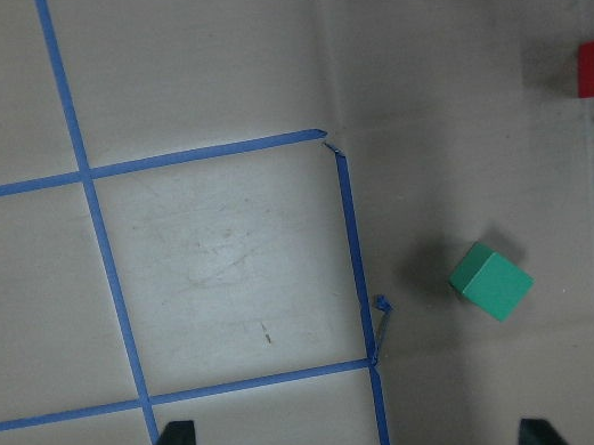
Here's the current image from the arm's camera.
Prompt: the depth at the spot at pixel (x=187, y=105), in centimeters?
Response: 49.7 cm.

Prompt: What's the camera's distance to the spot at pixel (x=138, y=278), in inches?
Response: 20.7 in.

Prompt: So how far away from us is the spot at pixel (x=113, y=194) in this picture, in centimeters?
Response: 51.2 cm.

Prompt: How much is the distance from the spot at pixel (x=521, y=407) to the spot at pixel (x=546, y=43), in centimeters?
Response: 36.9 cm.

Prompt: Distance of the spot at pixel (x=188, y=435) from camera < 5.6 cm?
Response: No.

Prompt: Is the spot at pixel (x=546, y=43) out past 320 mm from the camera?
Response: Yes.

